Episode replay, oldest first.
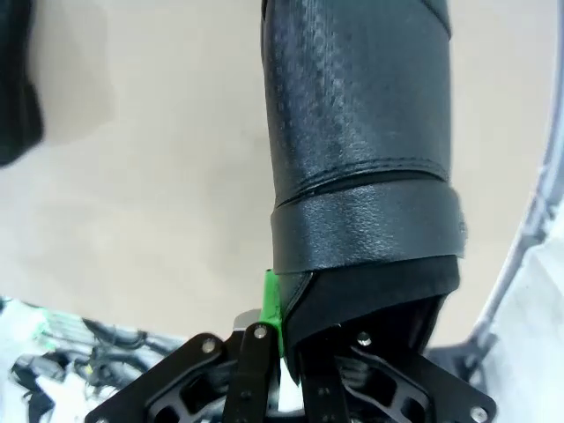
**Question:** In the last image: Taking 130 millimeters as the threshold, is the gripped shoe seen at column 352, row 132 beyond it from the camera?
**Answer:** No

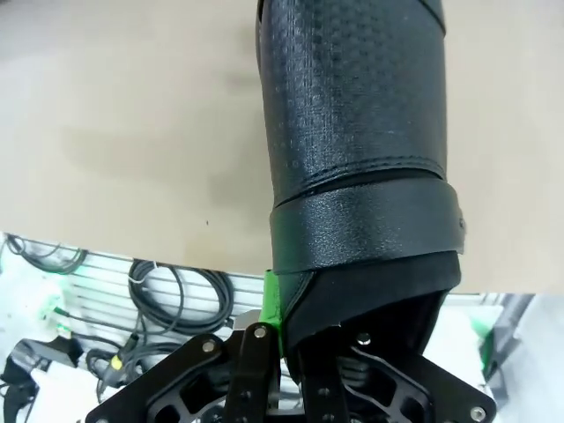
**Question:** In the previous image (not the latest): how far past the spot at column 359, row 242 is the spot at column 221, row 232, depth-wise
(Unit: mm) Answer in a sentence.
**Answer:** Compared with the spot at column 359, row 242, the spot at column 221, row 232 is farther from the lens by 246 millimeters.

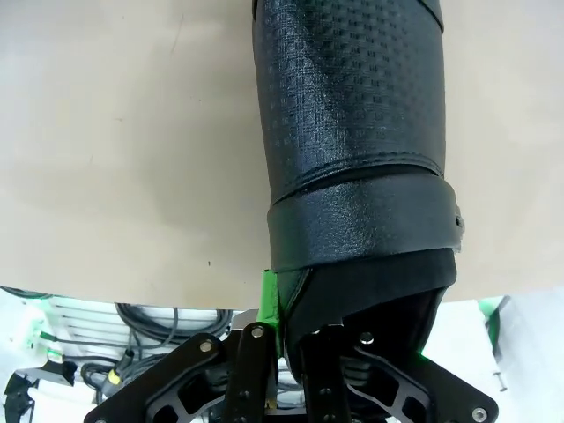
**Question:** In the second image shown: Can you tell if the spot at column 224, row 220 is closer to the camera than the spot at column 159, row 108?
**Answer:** No

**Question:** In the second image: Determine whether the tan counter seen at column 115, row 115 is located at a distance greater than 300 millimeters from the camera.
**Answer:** No

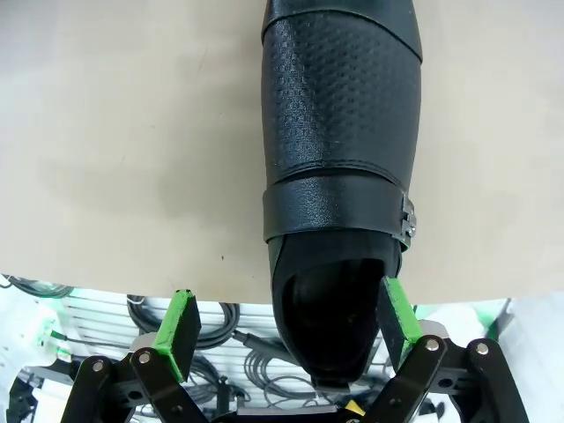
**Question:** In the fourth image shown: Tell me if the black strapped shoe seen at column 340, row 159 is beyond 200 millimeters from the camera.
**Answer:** No

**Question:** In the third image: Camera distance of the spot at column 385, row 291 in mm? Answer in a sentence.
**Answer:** Judging by eye, the spot at column 385, row 291 is 82 millimeters from the camera.

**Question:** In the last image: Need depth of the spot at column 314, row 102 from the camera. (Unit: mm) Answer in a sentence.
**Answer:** The spot at column 314, row 102 lies at roughly 131 millimeters from the camera.

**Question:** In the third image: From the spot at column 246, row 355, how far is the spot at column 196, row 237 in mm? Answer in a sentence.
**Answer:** The vector from the spot at column 246, row 355 to the spot at column 196, row 237 has a length of 123 millimeters.

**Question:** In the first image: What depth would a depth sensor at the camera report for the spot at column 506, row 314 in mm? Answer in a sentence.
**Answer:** The distance from the camera to the spot at column 506, row 314 is 1401 millimeters.

